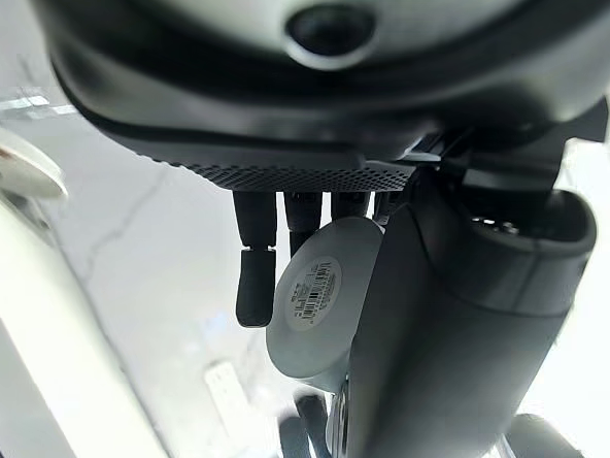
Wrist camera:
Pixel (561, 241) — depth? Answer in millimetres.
47 millimetres, roughly.
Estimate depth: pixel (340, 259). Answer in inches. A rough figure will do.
Depth: 5 inches.
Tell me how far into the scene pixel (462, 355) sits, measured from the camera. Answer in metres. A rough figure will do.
Its depth is about 0.05 metres.
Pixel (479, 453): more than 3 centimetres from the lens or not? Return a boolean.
true
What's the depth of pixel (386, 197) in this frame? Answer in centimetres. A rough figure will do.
Maybe 13 centimetres.
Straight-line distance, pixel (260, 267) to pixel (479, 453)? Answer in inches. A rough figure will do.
About 4 inches apart.
